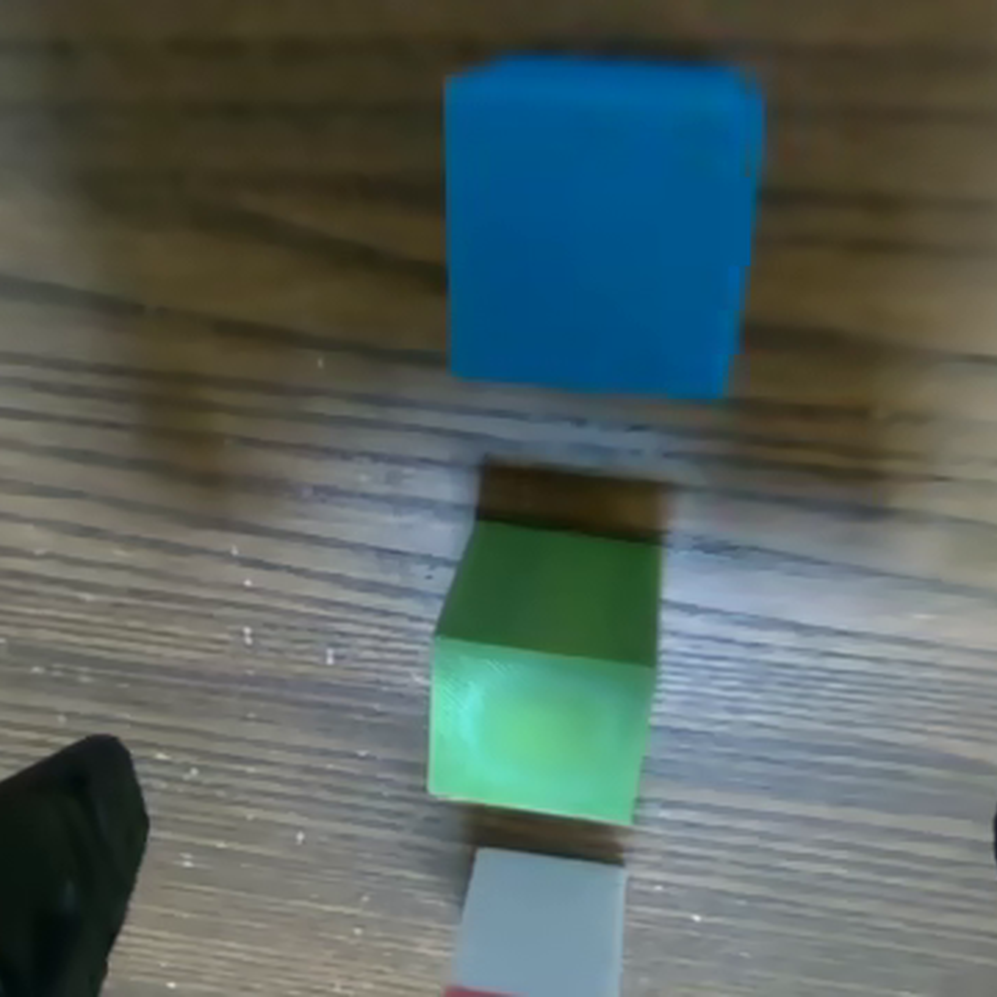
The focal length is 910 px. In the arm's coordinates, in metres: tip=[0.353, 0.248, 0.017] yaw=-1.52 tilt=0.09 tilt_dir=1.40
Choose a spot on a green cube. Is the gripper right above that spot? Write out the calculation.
Green cube: at (546, 646)
Going straight down, the gripper lands at: (578, 742)
Offset right in the image ≈ -0.003 m
Offset up in the image ≈ 0.012 m
Image right, in the arm's axes = (cos(yaw), sin(yaw)) = (cos(-1.52), sin(-1.52)) = (0.051, -0.999)
Image up, in the arm's axes = (-sin(yaw), cos(yaw)) = (0.999, 0.051)
Move = offset right × image right + offset up × image up = -0.003 × (0.051, -0.999) + 0.012 × (0.999, 0.051) = (0.012, 0.004) m
Target = tip + move = (0.353, 0.248) + (0.012, 0.004) = (0.365, 0.252) m
Distance to move = √(0.012² + 0.004²) = 0.013 m
Lined up (within 0.02 m)? 0.013 < 0.02, so yes
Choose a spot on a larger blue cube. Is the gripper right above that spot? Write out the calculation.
Larger blue cube: at (602, 148)
Going straight down, the gripper lands at: (578, 742)
Offset right in the image ≈ 0.001 m
Offset up in the image ≈ 0.065 m
Image right, in the arm's axes = (cos(yaw), sin(yaw)) = (cos(-1.52), sin(-1.52)) = (0.051, -0.999)
Image up, in the arm's axes = (-sin(yaw), cos(yaw)) = (0.999, 0.051)
Move = offset right × image right + offset up × image up = 0.001 × (0.051, -0.999) + 0.065 × (0.999, 0.051) = (0.065, 0.002) m
Target = tip + move = (0.353, 0.248) + (0.065, 0.002) = (0.418, 0.250) m
Distance to move = √(0.065² + 0.002²) = 0.065 m
Lined up (within 0.02 m)? 0.065 ≥ 0.02, so no
